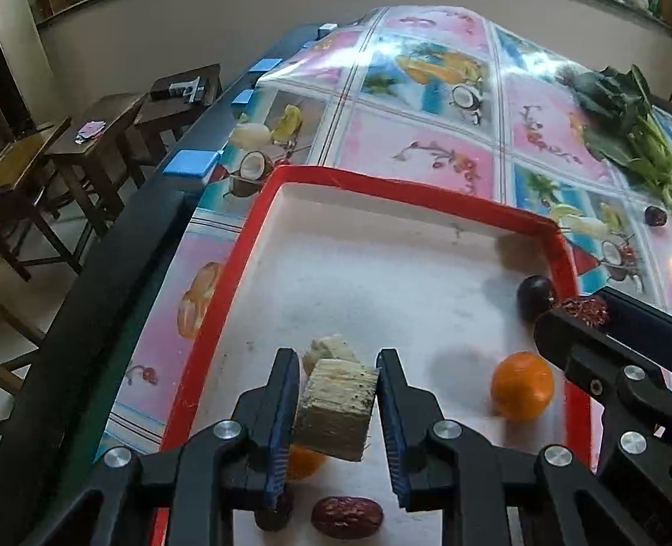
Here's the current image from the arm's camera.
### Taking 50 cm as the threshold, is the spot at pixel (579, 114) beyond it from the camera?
No

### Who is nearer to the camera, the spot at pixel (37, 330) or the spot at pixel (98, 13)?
Pretty sure it's the spot at pixel (37, 330).

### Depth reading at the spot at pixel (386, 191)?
Roughly 22.6 cm.

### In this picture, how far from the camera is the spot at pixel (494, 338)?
The depth is 19.5 cm.

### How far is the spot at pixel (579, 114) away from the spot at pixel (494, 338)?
About 31.7 cm, straight-line.

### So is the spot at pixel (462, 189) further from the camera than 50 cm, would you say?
No

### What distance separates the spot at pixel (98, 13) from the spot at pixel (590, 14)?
About 177.5 cm apart.

